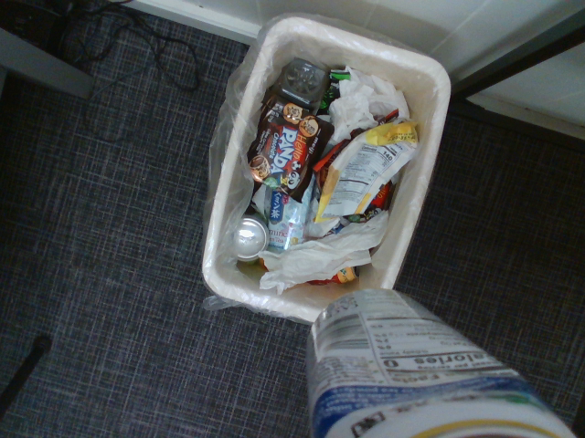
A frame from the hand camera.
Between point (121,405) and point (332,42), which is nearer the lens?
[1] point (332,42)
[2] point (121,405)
[1]
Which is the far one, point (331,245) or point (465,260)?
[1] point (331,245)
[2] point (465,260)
[2]
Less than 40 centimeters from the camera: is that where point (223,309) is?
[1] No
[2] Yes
[1]
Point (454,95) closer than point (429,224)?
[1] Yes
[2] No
[1]
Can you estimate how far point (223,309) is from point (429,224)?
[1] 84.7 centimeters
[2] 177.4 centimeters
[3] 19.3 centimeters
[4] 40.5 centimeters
[4]
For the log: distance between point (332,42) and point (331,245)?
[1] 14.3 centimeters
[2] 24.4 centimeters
[2]
